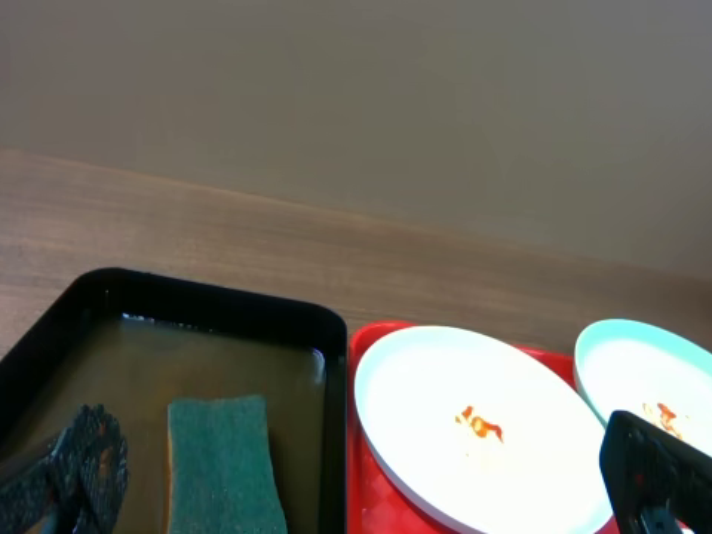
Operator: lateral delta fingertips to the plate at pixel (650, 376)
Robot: Right 258 millimeters.
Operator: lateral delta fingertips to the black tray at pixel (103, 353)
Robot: Left 172 millimeters.
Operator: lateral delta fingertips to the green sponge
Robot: Left 64 millimeters.
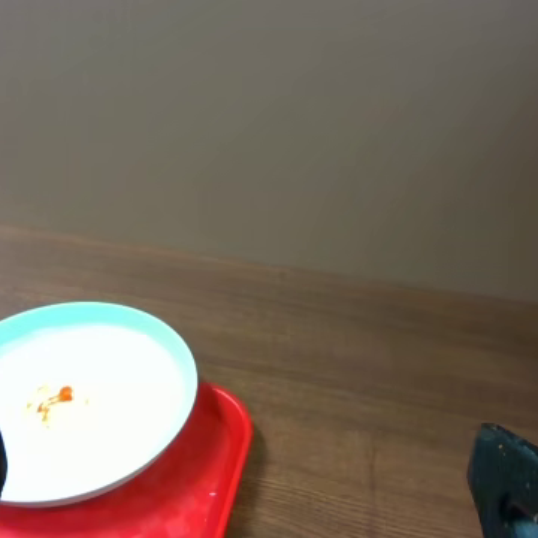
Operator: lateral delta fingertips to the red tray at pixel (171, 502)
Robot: Left 42 millimeters.
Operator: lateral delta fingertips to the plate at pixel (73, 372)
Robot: Left 127 millimeters.
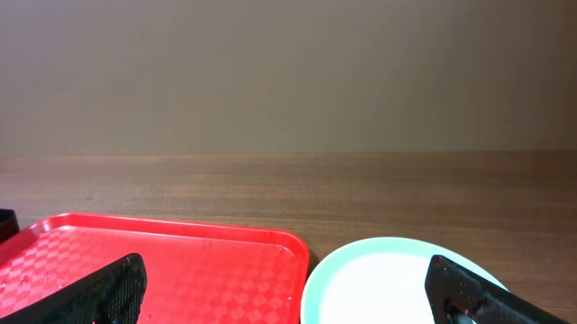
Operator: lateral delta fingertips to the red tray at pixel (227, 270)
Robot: Left 69 millimeters.
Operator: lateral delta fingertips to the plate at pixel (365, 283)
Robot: Right 82 millimeters.
